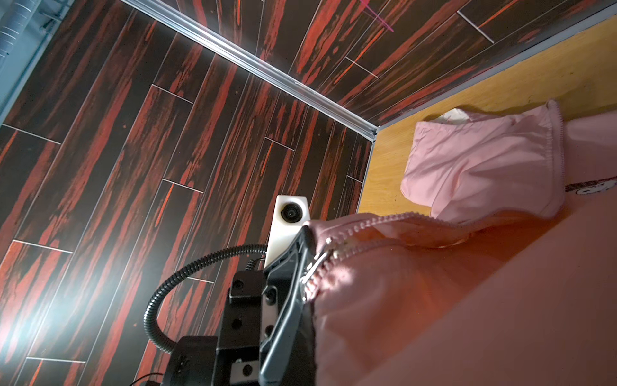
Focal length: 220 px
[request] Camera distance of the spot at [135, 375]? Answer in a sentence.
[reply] The distance from the camera to the spot at [135, 375] is 0.566 metres.
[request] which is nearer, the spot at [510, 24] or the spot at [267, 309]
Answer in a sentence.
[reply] Of the two, the spot at [510, 24] and the spot at [267, 309], the one nearest the camera is the spot at [267, 309].
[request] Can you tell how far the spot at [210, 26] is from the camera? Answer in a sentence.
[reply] In this image, the depth of the spot at [210, 26] is roughly 0.636 metres.
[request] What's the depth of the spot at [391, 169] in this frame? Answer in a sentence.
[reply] Measured from the camera, the spot at [391, 169] is 0.670 metres away.
